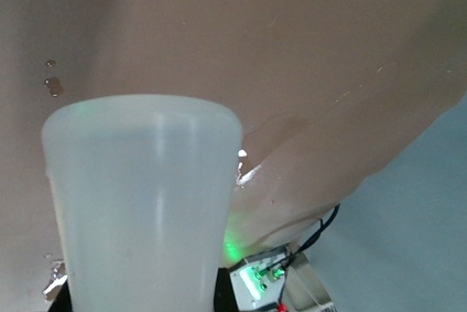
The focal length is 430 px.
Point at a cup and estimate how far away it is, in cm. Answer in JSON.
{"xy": [142, 165], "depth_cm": 12.3}
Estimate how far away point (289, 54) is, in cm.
43.7
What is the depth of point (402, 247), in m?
1.576
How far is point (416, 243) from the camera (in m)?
1.519
